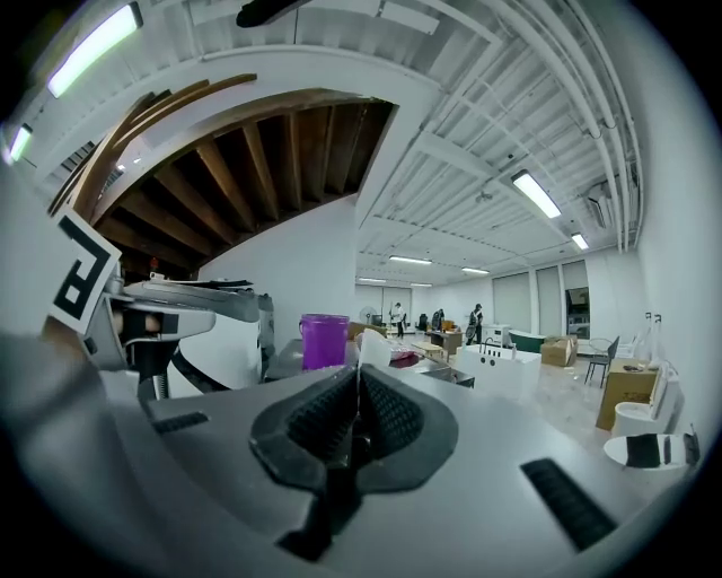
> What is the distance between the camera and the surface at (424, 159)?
1538 mm
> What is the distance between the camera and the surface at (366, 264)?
4719 mm
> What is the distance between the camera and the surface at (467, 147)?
1264 mm
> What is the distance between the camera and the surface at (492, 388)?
2163 mm
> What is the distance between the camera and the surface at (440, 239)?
3370 mm
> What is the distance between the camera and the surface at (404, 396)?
67 mm
